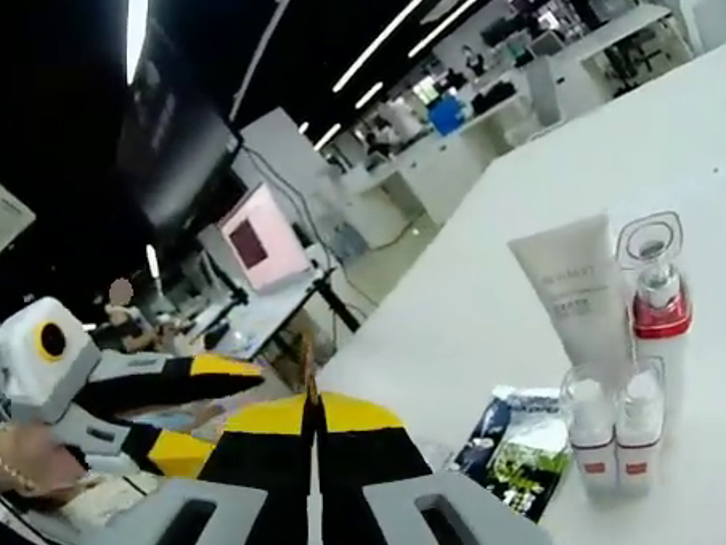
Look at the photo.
- distance from camera to the surface at (x=355, y=139)?
- 214.5 inches or so.
- Tell me the distance from the viewpoint to the surface at (x=373, y=373).
- It's about 21.0 inches away.
- What is the Euclidean distance between the surface at (x=373, y=274) and the surface at (x=127, y=438)?
- Looks like 133.2 inches.
- please estimate depth for the surface at (x=127, y=438)
- I'd say 5.5 inches.
- Kindly provide the distance between the surface at (x=108, y=37) and the surface at (x=355, y=139).
- Somewhere around 173.7 inches.
